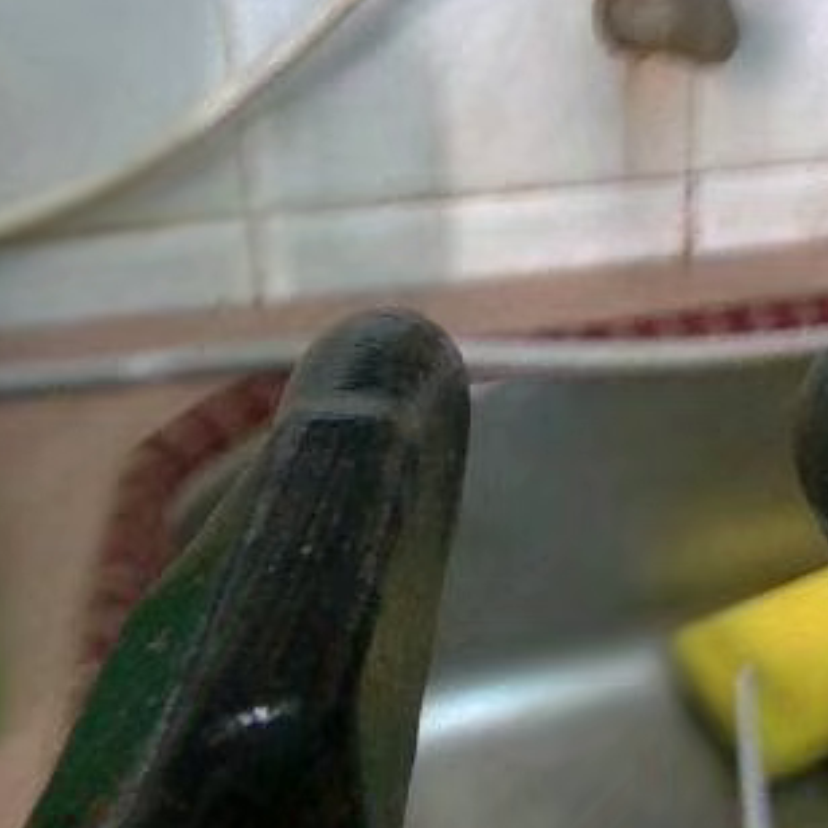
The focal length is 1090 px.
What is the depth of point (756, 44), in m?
0.47
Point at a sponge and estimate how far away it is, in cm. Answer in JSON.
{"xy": [797, 633], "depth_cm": 42.6}
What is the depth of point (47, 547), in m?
0.28
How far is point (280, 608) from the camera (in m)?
0.06
